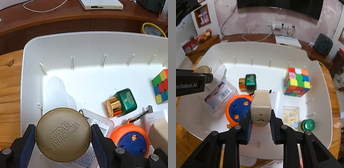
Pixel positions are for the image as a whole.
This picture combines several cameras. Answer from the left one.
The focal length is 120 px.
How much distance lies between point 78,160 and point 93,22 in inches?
35.63

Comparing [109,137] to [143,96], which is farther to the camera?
[143,96]

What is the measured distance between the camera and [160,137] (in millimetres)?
123

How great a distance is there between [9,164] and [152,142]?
0.170 metres

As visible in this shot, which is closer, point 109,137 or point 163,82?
point 109,137

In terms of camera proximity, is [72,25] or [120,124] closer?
[120,124]

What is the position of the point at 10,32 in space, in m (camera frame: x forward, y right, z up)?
(0.718, -0.507, 0.392)

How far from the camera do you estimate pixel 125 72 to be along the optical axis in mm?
241

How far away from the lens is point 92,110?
0.204 meters

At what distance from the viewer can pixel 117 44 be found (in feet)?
0.629

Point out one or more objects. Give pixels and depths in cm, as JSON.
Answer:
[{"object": "gold tin", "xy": [63, 134], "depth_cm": 9.9}, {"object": "white bin", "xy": [102, 42], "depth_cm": 18.4}]

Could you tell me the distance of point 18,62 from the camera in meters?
0.233

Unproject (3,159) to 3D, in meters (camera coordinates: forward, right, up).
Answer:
(0.053, -0.049, -0.047)

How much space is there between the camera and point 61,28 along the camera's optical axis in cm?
83.5

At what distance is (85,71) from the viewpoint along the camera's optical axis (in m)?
0.233

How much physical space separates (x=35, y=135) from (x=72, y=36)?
134 millimetres

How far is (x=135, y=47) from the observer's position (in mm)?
204

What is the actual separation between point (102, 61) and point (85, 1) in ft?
2.605
